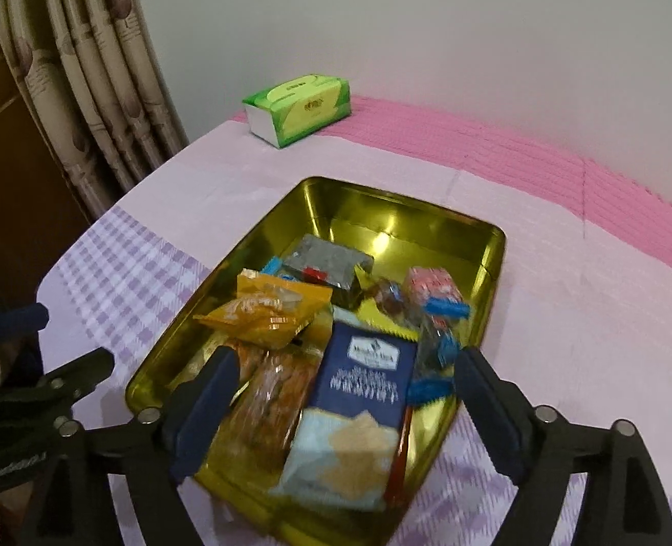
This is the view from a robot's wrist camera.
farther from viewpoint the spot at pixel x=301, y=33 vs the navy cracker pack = spot at pixel x=301, y=33
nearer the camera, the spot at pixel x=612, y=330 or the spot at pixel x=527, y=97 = spot at pixel x=612, y=330
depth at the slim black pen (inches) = no slim black pen in this image
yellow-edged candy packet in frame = YES
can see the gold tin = YES
